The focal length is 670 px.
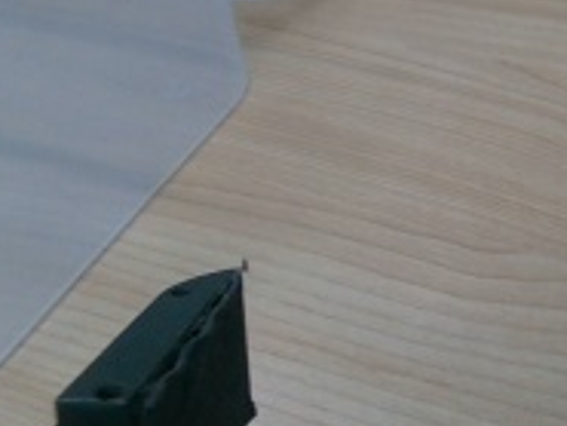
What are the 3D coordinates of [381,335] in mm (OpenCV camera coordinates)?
(27, 33, 179)

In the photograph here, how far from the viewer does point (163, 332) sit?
0.270ft

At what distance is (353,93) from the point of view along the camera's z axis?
260 mm

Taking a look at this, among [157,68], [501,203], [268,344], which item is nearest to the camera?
[268,344]

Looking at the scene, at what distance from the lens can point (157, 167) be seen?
0.238 m

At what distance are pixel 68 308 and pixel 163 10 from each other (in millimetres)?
95

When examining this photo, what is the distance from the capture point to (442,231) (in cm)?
20.2

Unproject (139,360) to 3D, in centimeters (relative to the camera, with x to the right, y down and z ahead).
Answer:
(-1.5, 1.6, 7.6)

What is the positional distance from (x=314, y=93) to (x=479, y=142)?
69 mm

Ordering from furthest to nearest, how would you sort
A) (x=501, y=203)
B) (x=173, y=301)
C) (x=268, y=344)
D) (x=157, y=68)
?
(x=157, y=68), (x=501, y=203), (x=268, y=344), (x=173, y=301)

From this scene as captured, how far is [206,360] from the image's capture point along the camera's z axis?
8.4 cm

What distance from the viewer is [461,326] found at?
176 millimetres

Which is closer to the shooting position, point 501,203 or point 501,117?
point 501,203

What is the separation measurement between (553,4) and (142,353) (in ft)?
0.879

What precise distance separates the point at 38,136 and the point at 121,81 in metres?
0.032

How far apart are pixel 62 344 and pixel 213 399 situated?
124 mm

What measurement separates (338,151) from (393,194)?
3.0cm

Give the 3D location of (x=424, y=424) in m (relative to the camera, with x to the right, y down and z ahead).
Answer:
(0.034, 0.052, 0.158)

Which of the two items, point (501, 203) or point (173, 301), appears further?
point (501, 203)

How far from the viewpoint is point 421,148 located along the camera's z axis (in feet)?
0.756

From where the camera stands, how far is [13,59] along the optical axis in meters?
0.183

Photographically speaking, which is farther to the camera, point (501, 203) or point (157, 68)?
point (157, 68)

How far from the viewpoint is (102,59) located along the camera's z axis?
0.209 m
